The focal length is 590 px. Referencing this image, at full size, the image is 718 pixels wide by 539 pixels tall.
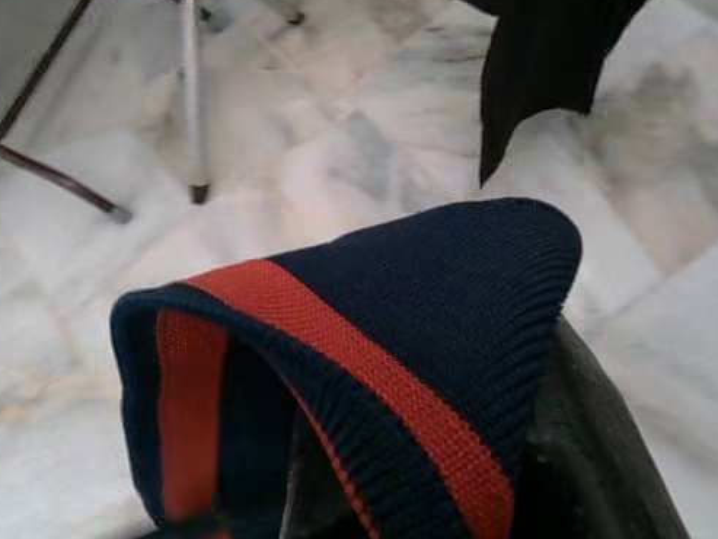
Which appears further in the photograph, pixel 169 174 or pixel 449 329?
pixel 169 174

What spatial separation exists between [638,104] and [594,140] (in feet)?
0.337

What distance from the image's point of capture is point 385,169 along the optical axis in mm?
930

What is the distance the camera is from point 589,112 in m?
0.916

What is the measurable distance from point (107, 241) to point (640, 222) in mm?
806

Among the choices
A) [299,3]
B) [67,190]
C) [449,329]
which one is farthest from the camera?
[299,3]

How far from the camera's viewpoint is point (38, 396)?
2.715 ft

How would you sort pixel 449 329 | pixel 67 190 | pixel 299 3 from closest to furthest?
pixel 449 329
pixel 67 190
pixel 299 3

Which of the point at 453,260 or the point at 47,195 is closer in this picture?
the point at 453,260

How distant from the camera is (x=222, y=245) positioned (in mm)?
896

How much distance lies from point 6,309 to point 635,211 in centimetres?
95.3

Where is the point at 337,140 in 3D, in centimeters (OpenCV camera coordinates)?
(-3.6, -20.9, 96.3)

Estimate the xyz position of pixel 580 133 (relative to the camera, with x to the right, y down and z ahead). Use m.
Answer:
(0.348, -0.214, 0.933)

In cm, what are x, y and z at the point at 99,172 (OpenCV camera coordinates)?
(-43.1, -16.1, 97.5)

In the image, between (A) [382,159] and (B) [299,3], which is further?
(B) [299,3]

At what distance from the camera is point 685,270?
0.830 metres

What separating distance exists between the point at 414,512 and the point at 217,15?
120.7cm

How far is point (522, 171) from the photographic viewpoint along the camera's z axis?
0.911m

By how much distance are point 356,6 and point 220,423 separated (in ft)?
3.689

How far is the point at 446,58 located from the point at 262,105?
0.326 m

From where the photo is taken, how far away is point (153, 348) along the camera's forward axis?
0.283 ft

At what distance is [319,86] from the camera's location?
1.017m

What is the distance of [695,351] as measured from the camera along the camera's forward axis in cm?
78.1
